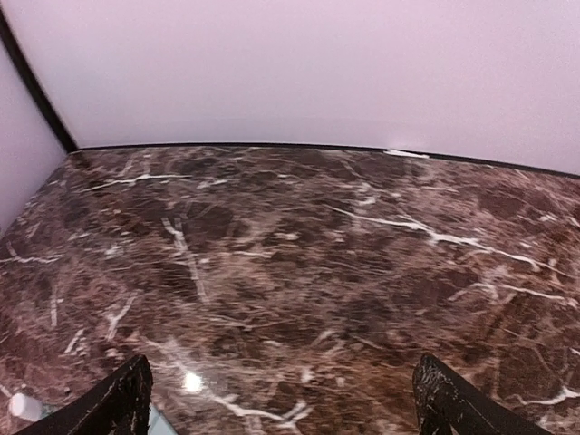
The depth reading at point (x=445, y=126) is 40.2cm.
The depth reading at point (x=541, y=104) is 31.4cm.
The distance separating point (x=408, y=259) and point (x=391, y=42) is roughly 27.4cm.
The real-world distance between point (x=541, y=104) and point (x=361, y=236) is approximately 33.4cm.
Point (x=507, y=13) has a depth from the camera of 25.1cm.
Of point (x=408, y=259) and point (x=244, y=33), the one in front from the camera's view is point (x=408, y=259).
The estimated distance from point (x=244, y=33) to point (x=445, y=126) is 32.3cm.
